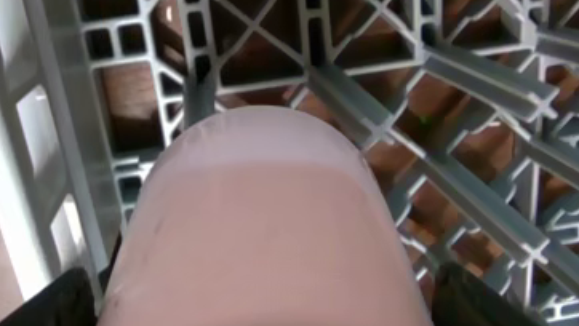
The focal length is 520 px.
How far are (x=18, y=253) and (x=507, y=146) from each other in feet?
0.752

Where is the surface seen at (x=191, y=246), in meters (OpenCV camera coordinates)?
(-0.015, 0.013, 0.080)

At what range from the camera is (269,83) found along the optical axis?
22.4 centimetres

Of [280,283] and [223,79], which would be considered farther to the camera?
[223,79]

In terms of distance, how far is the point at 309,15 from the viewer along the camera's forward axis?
0.704 ft

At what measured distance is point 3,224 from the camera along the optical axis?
140 mm

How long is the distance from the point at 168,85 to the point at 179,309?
0.538 feet

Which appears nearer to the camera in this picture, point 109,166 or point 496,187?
point 109,166

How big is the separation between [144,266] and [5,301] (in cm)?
22.3

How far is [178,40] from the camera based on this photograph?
0.214 metres

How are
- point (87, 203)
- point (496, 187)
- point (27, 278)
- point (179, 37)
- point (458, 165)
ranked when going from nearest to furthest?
point (27, 278), point (87, 203), point (179, 37), point (458, 165), point (496, 187)

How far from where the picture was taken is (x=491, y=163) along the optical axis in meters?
0.274

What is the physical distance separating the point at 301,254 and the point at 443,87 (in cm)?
19.6

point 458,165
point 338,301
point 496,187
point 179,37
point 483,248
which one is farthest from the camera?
point 483,248

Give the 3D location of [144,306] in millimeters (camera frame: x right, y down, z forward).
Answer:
(-21, 20, 74)

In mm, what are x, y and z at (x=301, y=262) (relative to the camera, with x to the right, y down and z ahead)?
(2, 14, 77)

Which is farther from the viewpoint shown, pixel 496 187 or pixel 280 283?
pixel 496 187

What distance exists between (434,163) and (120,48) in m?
0.149

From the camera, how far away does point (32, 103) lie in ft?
0.493

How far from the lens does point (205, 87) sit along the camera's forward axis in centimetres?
21.6

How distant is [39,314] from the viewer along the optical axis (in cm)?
7.7

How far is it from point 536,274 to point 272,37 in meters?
0.199

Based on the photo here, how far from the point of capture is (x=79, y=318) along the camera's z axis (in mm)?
89
